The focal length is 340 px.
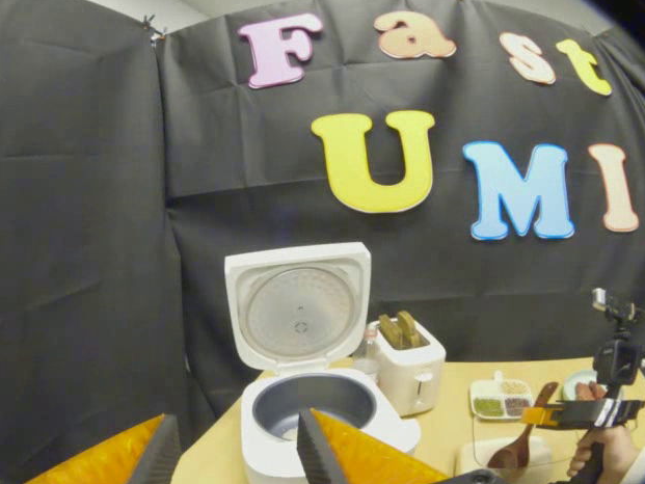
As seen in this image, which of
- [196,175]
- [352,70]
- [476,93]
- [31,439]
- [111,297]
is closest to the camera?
[31,439]

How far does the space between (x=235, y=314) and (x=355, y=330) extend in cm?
23.9

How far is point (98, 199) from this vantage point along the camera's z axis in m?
0.760

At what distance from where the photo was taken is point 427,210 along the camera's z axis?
3.112ft

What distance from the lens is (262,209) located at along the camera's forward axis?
102.9 cm

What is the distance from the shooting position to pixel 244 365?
108.7 centimetres

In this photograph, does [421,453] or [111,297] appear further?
[111,297]

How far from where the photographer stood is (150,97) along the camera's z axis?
1.003 meters

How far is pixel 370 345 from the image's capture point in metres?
0.680

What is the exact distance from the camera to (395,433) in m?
0.381

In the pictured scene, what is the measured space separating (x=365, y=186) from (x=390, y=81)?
1.314ft

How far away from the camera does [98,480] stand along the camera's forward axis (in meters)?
0.057

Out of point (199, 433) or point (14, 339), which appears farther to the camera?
point (199, 433)

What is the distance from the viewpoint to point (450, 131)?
2.948ft

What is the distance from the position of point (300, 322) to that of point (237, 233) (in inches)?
21.27

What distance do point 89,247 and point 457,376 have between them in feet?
3.524

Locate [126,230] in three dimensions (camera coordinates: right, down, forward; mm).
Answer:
(-571, -52, 853)

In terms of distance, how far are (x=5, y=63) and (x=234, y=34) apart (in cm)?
81.4

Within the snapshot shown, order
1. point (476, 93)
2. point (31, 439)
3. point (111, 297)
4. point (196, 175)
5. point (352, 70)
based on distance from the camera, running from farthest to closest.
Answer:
1. point (196, 175)
2. point (352, 70)
3. point (476, 93)
4. point (111, 297)
5. point (31, 439)

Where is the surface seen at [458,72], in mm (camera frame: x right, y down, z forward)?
(468, -599, 852)

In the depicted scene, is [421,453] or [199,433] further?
[199,433]

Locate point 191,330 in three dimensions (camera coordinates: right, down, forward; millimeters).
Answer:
(-460, 361, 1076)

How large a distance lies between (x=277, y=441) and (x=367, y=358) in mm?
324
